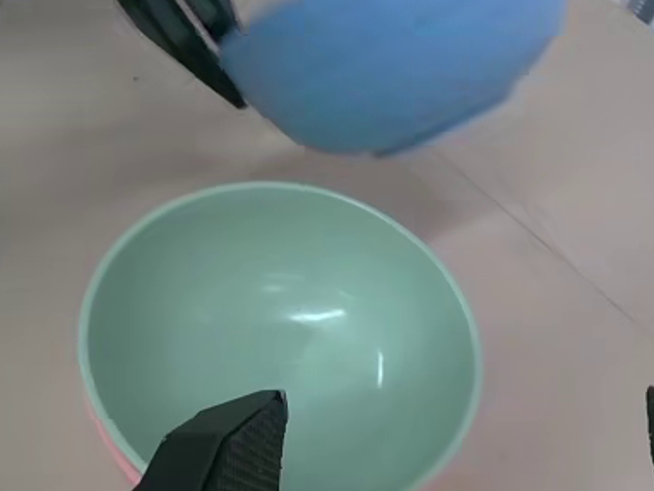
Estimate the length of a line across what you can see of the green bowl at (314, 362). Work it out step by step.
Real span ~ 13.0 cm
Edge pixels: (97, 274), (467, 425)
Span in the image = sqrt((467 - 97)**2 + (425 - 274)**2) = 400 px
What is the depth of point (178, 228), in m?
0.243
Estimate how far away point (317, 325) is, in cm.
29.1
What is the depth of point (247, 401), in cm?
9.6
